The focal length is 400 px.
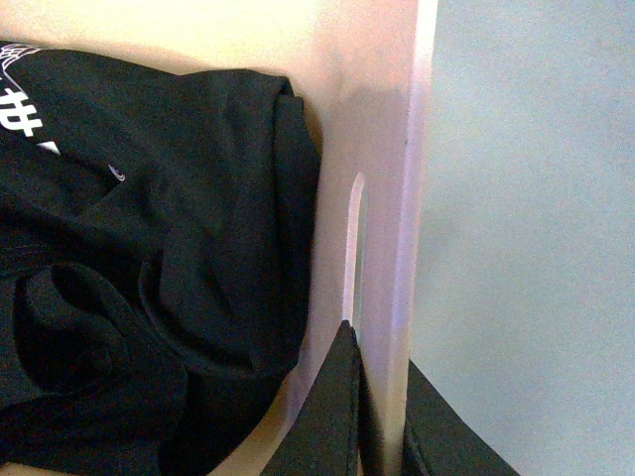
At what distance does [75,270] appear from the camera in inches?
8.07

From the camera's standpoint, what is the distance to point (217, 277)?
0.633 ft

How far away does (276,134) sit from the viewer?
0.194 meters

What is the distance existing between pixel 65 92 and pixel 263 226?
4.85 inches

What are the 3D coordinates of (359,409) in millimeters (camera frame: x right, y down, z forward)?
(9, 35, 82)

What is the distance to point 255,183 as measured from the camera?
0.189 m

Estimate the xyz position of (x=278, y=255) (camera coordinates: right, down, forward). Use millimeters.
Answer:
(-20, 6, 196)

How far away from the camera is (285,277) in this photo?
0.198 m

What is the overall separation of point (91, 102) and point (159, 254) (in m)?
0.083

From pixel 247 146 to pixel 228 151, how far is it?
1.0 centimetres

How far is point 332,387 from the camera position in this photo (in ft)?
0.238

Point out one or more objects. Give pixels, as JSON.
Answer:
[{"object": "slot handle", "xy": [355, 248]}]

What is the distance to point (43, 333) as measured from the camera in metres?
0.201

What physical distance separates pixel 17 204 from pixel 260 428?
0.590 feet

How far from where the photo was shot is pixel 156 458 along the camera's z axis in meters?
0.208
